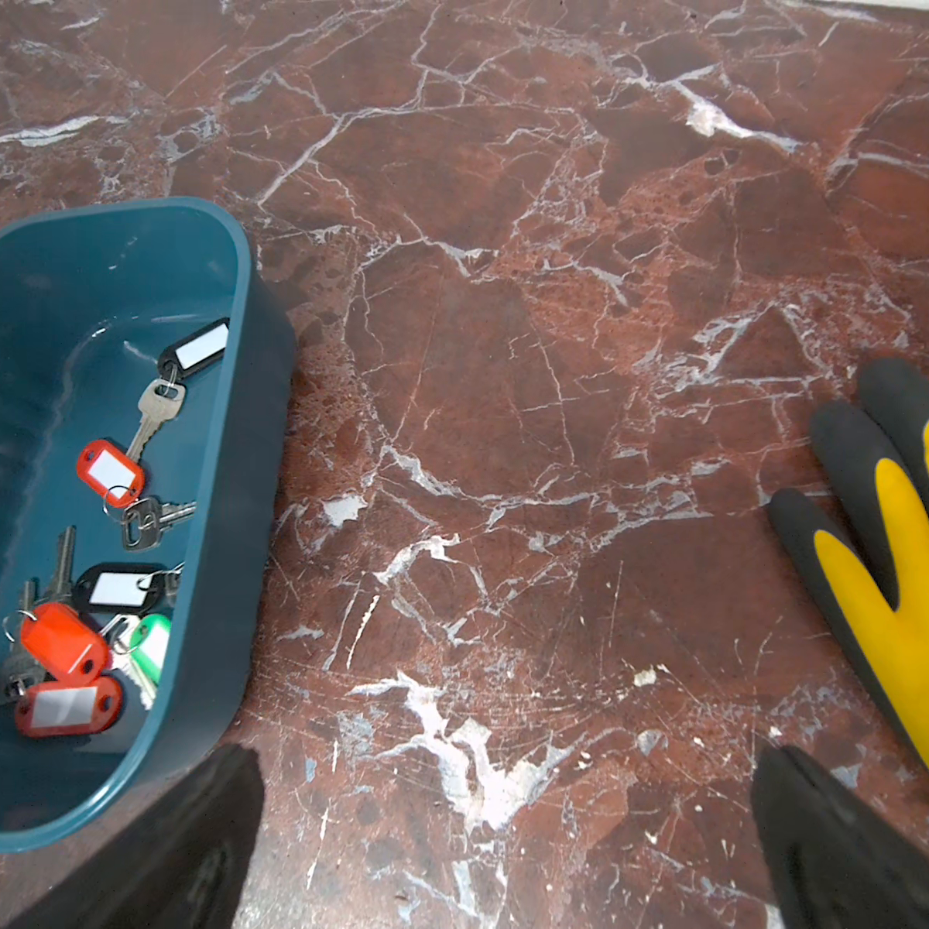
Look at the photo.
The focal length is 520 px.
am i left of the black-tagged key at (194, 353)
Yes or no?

no

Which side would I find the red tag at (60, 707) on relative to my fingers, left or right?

left

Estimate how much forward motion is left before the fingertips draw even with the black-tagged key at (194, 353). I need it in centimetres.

22 centimetres

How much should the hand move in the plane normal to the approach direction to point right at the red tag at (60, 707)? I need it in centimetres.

left by 20 centimetres and down by 11 centimetres

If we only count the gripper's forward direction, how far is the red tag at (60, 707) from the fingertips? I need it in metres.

0.10 metres

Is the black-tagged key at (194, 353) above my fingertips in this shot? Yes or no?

yes

